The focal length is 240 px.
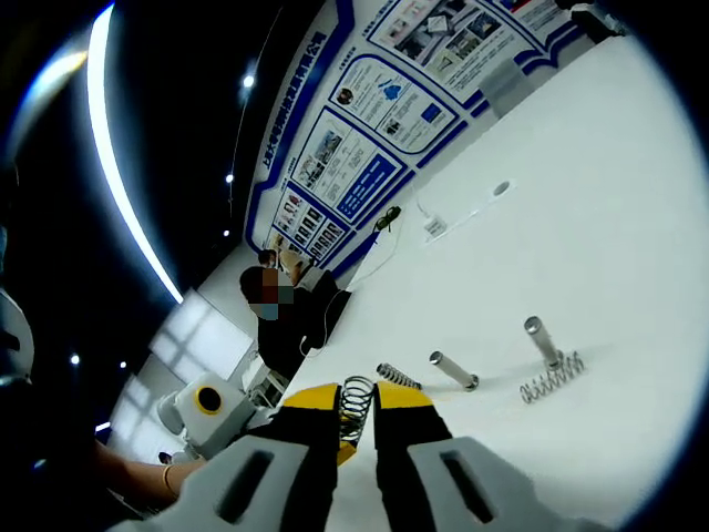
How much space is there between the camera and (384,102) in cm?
169.5

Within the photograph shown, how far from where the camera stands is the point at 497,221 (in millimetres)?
315

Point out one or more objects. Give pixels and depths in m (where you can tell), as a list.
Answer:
- loose spring (551, 377)
- end pin (542, 338): 0.108 m

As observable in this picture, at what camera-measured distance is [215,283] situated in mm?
4217

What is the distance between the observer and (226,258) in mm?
4482

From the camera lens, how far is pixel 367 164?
2.31m

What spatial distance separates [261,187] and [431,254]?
3464mm

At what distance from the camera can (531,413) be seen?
110mm

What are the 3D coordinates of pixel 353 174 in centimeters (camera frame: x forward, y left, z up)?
(246.9, 5.3, 112.5)

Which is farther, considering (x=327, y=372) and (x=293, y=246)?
(x=293, y=246)

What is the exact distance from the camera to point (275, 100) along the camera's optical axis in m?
2.00

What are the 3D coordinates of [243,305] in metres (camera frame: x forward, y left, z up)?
(4.341, 2.368, -0.642)

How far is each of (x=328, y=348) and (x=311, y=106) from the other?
7.934 ft

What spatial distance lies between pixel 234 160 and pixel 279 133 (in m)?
1.02

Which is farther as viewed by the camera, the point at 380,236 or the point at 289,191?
the point at 289,191

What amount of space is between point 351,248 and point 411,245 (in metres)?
2.89

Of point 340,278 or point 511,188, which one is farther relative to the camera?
point 340,278

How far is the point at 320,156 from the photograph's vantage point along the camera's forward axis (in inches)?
95.87
